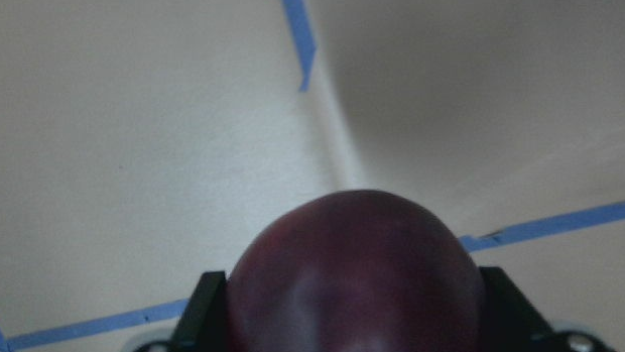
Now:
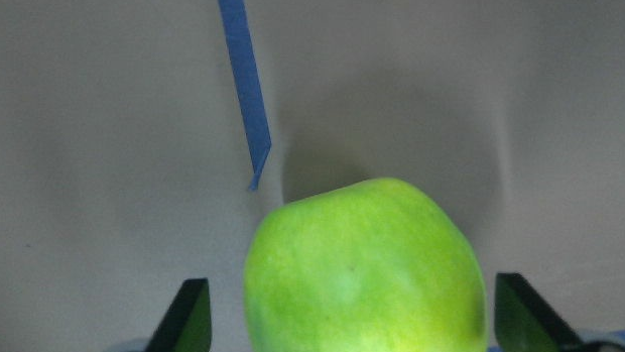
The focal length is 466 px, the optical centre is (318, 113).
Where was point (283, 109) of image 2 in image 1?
[323, 11]
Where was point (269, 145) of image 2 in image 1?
[316, 47]
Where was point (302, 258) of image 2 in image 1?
moved
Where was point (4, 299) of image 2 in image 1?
[104, 217]
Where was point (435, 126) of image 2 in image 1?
[463, 7]
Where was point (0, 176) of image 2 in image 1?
[91, 105]
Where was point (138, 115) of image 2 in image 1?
[199, 35]
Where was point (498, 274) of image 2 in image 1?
on the gripper
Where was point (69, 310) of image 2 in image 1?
[159, 221]
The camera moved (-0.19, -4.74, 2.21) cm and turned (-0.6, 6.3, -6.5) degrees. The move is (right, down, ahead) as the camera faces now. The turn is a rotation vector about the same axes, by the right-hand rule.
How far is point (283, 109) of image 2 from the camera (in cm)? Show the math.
In image 1: (323, 11)
Lens distortion: small
With the camera's turn undone = (323, 11) rotated by (0.6, -6.3, 6.5) degrees = (284, 4)
Shift in y = 4 - 109 = -105 px
Pixels from centre = 4 - 113 = -109 px
Depth = (focal length * move down - pixels from centre * move ahead) / shift = (466 * (-4.74) - (-109) * 2.21) / (-105) = (-2208.84 - (-240.89)) / (-105) = -1967.95 / (-105) = 18.7 cm
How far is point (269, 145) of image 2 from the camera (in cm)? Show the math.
In image 1: (316, 47)
Lens distortion: small
With the camera's turn undone = (316, 47) rotated by (0.6, -6.3, 6.5) degrees = (272, 39)
Shift in y = 39 - 145 = -106 px
Pixels from centre = 39 - 113 = -74 px
Depth = (focal length * move down - pixels from centre * move ahead) / shift = (466 * (-4.74) - (-74) * 2.21) / (-106) = (-2208.84 - (-163.54)) / (-106) = -2045.3 / (-106) = 19.3 cm
